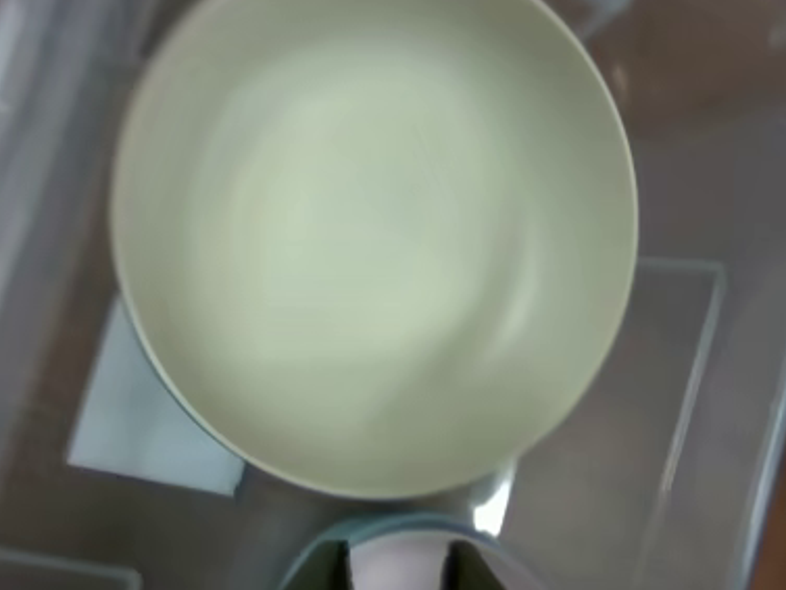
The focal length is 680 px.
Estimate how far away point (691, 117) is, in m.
0.30
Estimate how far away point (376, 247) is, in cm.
29.6
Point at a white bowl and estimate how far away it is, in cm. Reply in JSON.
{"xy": [374, 184], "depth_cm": 29.1}
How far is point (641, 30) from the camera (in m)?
0.26
